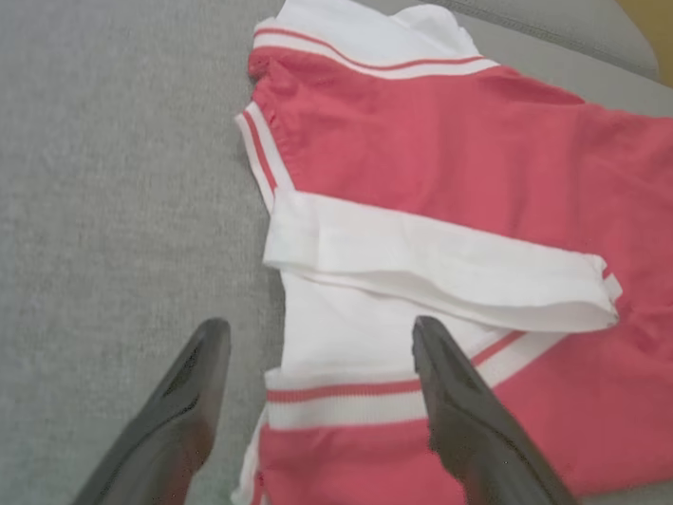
Need the farther of the point at (611, 483) and the point at (637, 252) from the camera. The point at (637, 252).
Report the depth value at the point at (44, 203). Roughly 0.155 meters.
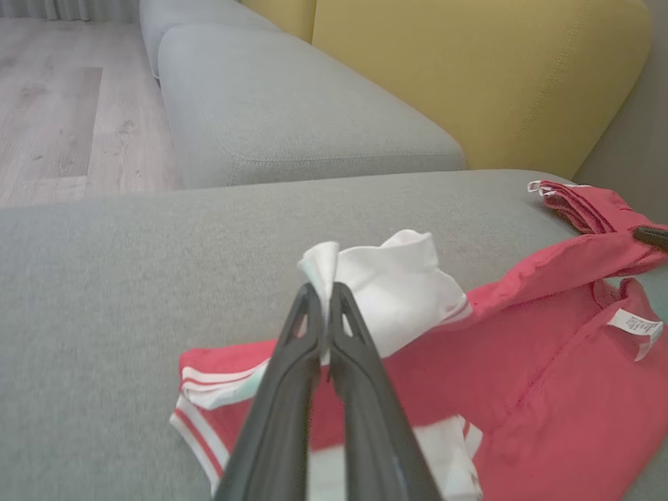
Need the farther of the point at (232, 276) and the point at (77, 462) from the camera. The point at (232, 276).
Report the depth value at the point at (94, 351). Roughly 0.204 meters.
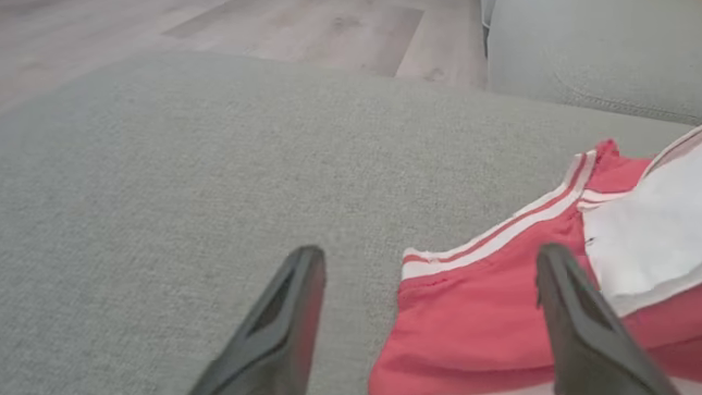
Need the farther of the point at (222, 317) and the point at (121, 83) from the camera. The point at (121, 83).
Report the depth value at the point at (518, 85). Roughly 0.811 meters.
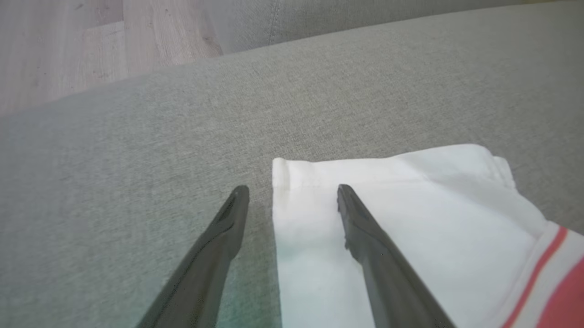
Need the farther of the point at (49, 49) and the point at (244, 93) from the camera. The point at (49, 49).
Report the depth value at the point at (531, 150). Roughly 0.130 meters.
